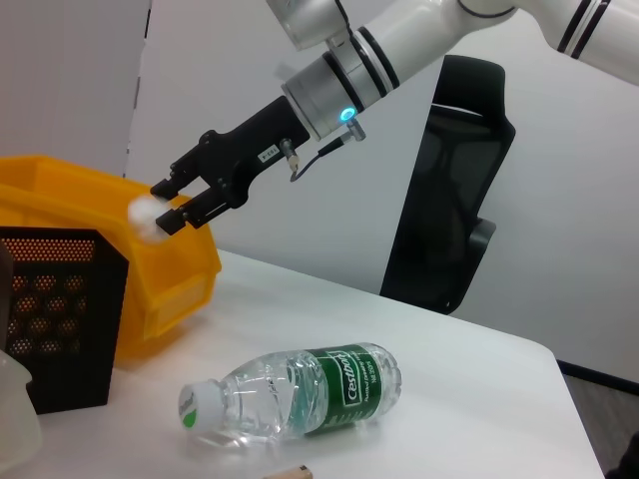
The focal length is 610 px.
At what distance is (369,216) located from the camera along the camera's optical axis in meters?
0.857

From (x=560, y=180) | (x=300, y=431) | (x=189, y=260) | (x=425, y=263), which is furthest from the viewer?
(x=560, y=180)

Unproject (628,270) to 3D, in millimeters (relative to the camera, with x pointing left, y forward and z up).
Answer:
(-1306, 2539, -121)

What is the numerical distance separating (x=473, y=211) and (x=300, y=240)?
1470 mm

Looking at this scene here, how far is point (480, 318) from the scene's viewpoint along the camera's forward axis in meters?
2.679

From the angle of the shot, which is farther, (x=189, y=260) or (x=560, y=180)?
(x=560, y=180)

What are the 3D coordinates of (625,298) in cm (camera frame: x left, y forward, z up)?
(-131.1, 257.2, -24.0)

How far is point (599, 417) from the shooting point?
7.910ft

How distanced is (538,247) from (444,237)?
594 millimetres

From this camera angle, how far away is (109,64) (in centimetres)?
76.9

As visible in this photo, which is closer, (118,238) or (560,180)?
(118,238)

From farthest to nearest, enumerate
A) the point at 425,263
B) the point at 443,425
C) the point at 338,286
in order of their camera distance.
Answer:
the point at 425,263 → the point at 338,286 → the point at 443,425

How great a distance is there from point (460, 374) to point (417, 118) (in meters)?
0.360

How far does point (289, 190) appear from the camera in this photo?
0.860 meters

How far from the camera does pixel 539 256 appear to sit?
2583 mm

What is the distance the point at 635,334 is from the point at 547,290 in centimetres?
41.2

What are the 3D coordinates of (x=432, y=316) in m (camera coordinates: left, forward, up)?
(-0.156, 0.788, -0.097)

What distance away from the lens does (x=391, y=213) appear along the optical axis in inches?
33.63

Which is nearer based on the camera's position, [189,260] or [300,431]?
[300,431]

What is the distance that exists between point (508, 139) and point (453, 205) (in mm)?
307

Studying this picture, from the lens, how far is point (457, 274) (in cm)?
201.0

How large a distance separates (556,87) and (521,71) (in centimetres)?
15.0

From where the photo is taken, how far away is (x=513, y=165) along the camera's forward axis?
250.1cm
